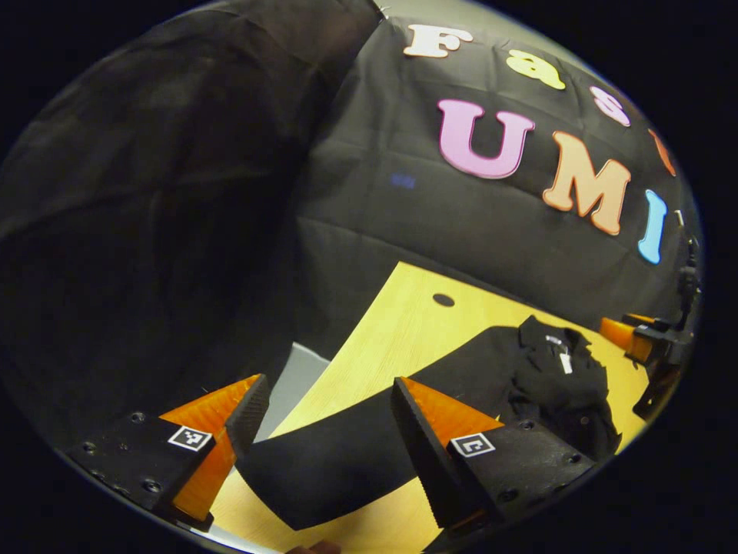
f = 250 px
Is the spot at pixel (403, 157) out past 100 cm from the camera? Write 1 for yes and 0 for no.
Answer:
0
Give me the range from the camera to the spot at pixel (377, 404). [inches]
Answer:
I'd say 9.4 in.
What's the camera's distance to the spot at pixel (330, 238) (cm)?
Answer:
Maybe 84.8 cm.
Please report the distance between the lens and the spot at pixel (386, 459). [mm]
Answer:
Its depth is about 174 mm.
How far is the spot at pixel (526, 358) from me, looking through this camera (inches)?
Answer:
Maybe 12.9 in.
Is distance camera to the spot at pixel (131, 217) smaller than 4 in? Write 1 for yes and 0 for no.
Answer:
0
